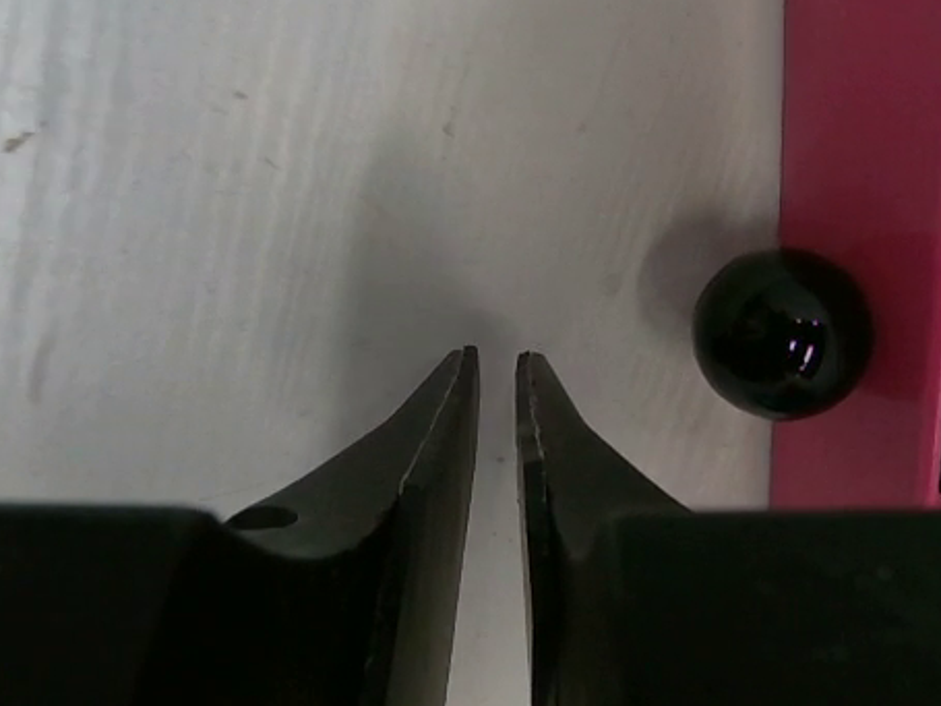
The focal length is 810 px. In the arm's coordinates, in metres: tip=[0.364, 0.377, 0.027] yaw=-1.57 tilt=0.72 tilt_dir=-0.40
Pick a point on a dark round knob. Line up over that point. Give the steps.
Dark round knob: at (784, 332)
Where the gripper would land: (488, 359)
Gap right in the image ~ 0.041 m
Gap up in the image ~ 0.011 m
Image right, in the arm's axes = (cos(yaw), sin(yaw)) = (cos(-1.57), sin(-1.57)) = (0.001, -1.000)
Image up, in the arm's axes = (-sin(yaw), cos(yaw)) = (1.000, 0.001)
Move = gap right * image right + gap up * image up = 0.041 * (0.001, -1.000) + 0.011 * (1.000, 0.001) = (0.011, -0.041) m
Target = tip + move = (0.364, 0.377) + (0.011, -0.041) = (0.375, 0.336) m
Length of the move = sqrt(0.011**2 + (-0.041)**2) = 0.042 m
Lined up already (within 0.02 m)? 0.042 >= 0.02, so no
